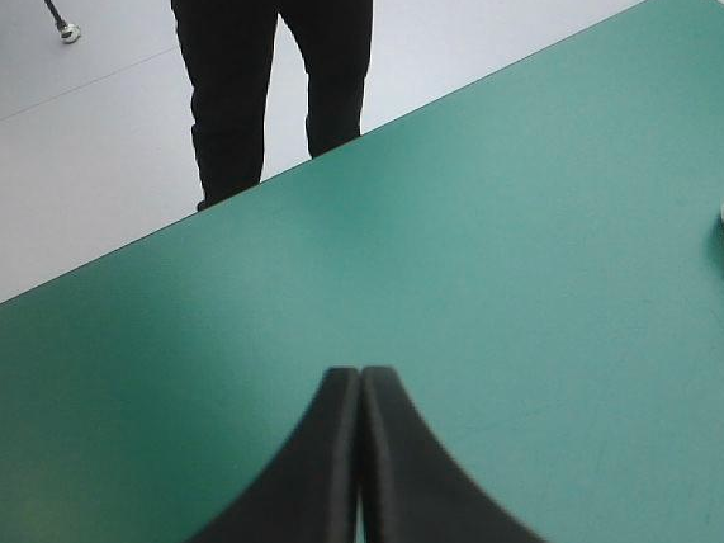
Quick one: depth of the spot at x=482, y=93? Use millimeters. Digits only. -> 787
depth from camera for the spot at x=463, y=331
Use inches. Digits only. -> 23.3
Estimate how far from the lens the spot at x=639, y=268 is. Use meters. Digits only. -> 0.608
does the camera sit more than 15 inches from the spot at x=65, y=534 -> Yes.
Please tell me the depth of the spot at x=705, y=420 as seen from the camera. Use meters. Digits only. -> 0.518
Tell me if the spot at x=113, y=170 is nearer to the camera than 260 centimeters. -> Yes.
